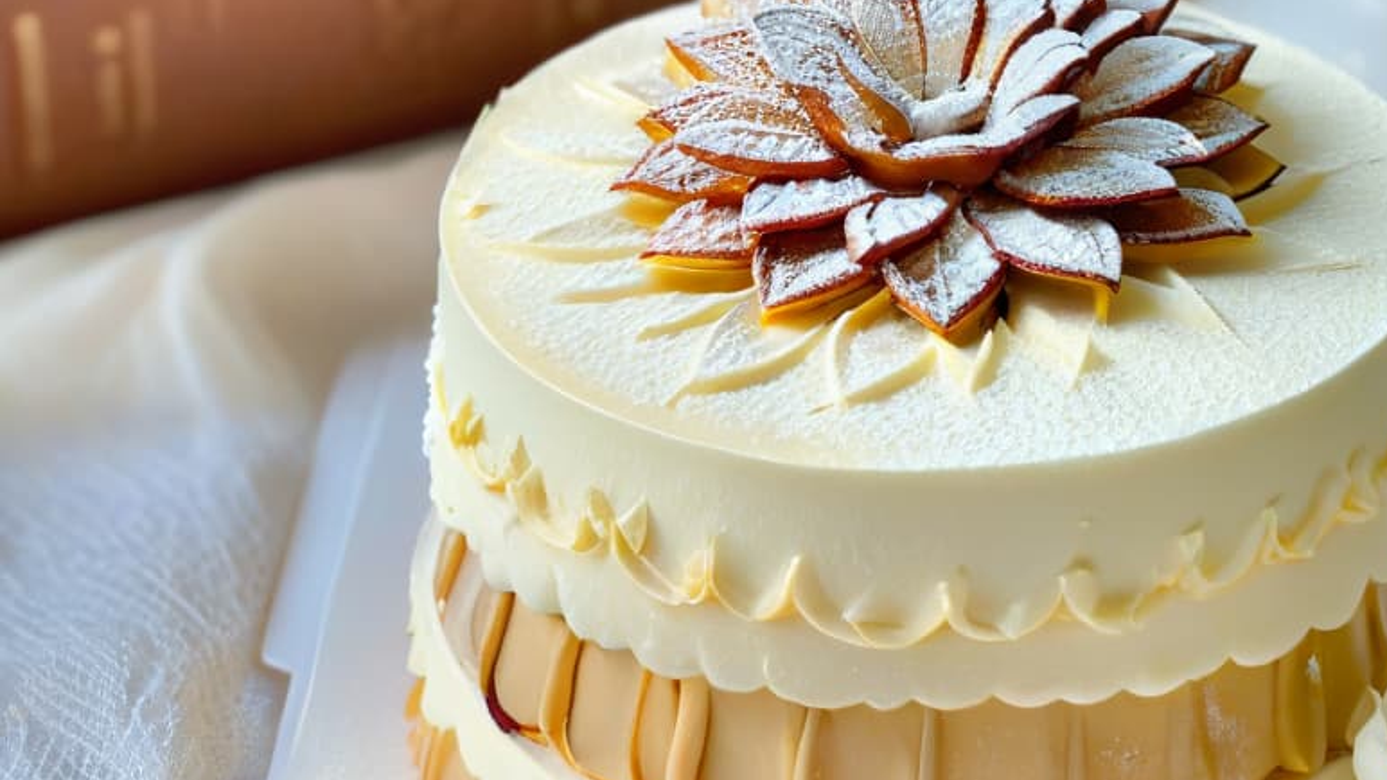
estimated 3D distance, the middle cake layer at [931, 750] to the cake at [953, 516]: 4.0 cm.
